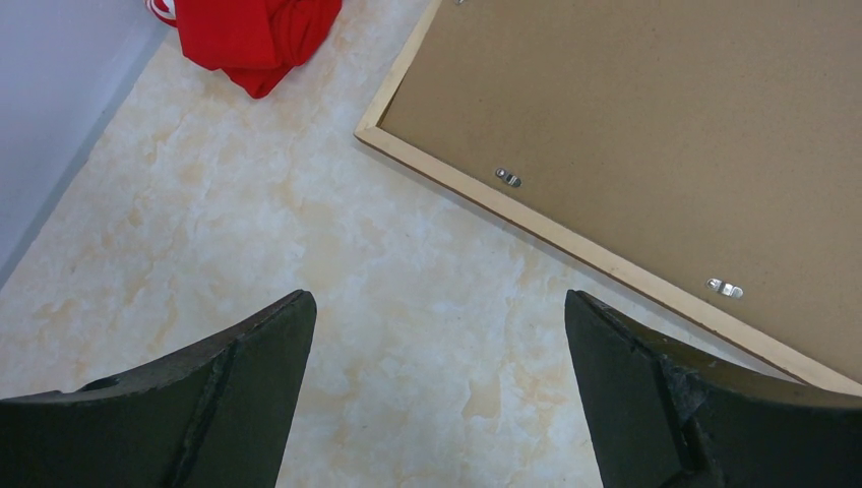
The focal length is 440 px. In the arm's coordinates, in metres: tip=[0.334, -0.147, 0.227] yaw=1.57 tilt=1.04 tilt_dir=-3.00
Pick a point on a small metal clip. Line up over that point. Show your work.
Small metal clip: at (717, 285)
Going straight down, the gripper lands at: (500, 307)
Error right in the picture ≈ 0.158 m
Error up in the picture ≈ 0.016 m
Picture right, in the arm's axes = (cos(yaw), sin(yaw)) = (cos(1.57), sin(1.57)) = (0.001, 1.000)
Picture up, in the arm's axes = (-sin(yaw), cos(yaw)) = (-1.000, 0.001)
Move = error right * picture right + error up * picture up = 0.158 * (0.001, 1.000) + 0.016 * (-1.000, 0.001) = (-0.016, 0.158) m
Target = tip + move = (0.334, -0.147) + (-0.016, 0.158) = (0.318, 0.011) m
Length of the move = sqrt((-0.016)^2 + 0.158^2) = 0.159 m
Lined up already (within 0.02 m)? 0.159 >= 0.02, so no
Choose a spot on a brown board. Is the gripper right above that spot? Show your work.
Brown board: at (666, 112)
Going straight down, the gripper lands at: (500, 307)
Error right in the picture ≈ 0.132 m
Error up in the picture ≈ 0.149 m
Picture right, in the arm's axes = (cos(yaw), sin(yaw)) = (cos(1.57), sin(1.57)) = (0.001, 1.000)
Picture up, in the arm's axes = (-sin(yaw), cos(yaw)) = (-1.000, 0.001)
Move = error right * picture right + error up * picture up = 0.132 * (0.001, 1.000) + 0.149 * (-1.000, 0.001) = (-0.149, 0.132) m
Target = tip + move = (0.334, -0.147) + (-0.149, 0.132) = (0.185, -0.015) m
Length of the move = sqrt((-0.149)^2 + 0.132^2) = 0.199 m
Lined up (within 0.02 m)? 0.199 >= 0.02, so no
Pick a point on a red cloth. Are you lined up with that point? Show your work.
Red cloth: at (252, 38)
Going straight down, the gripper lands at: (500, 307)
Error right in the picture ≈ -0.188 m
Error up in the picture ≈ 0.216 m
Picture right, in the arm's axes = (cos(yaw), sin(yaw)) = (cos(1.57), sin(1.57)) = (0.001, 1.000)
Picture up, in the arm's axes = (-sin(yaw), cos(yaw)) = (-1.000, 0.001)
Move = error right * picture right + error up * picture up = -0.188 * (0.001, 1.000) + 0.216 * (-1.000, 0.001) = (-0.216, -0.188) m
Target = tip + move = (0.334, -0.147) + (-0.216, -0.188) = (0.118, -0.335) m
Length of the move = sqrt((-0.216)^2 + (-0.188)^2) = 0.286 m
Lined up (within 0.02 m)? 0.286 >= 0.02, so no
